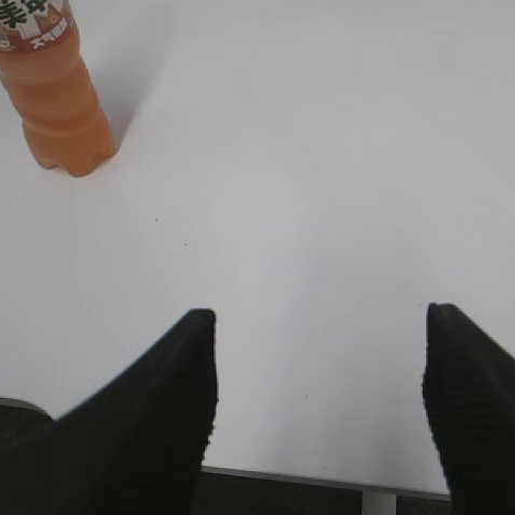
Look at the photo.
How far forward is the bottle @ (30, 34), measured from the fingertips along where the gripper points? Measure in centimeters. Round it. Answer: 25 centimeters
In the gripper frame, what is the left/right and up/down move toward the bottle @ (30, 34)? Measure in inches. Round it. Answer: left: 7 inches, up: 2 inches
